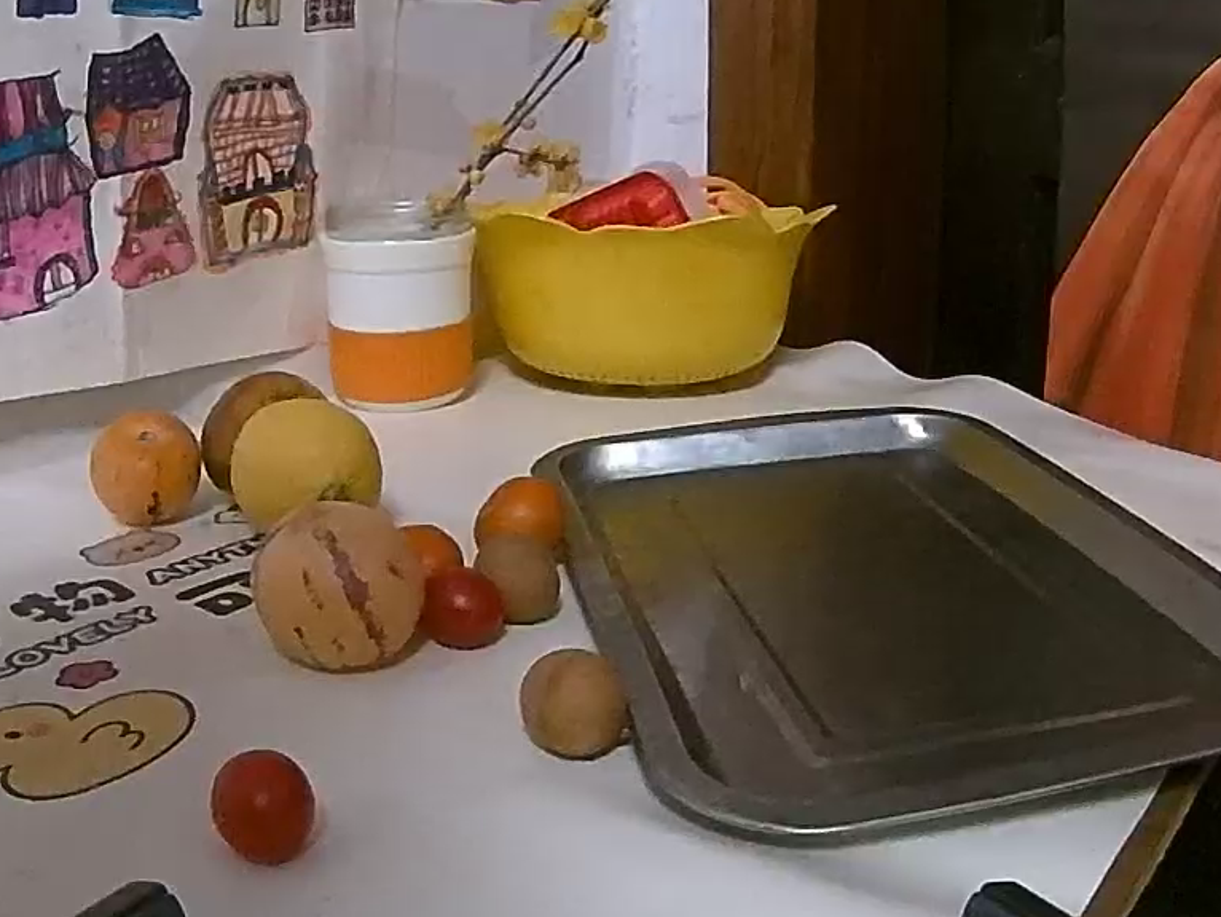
(1) Would making a life-size cutout of the tomato located at column 262, row 799 as large as the round tan striped fruit located at column 341, row 582 really is require scaling it up? Return JSON.
Solution: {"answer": "yes"}
(2) With col = 1 - int(2 * x / width), which index would the tray located at column 856, row 625 get, column 1 or column 0? Return JSON.
Solution: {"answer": "column 0"}
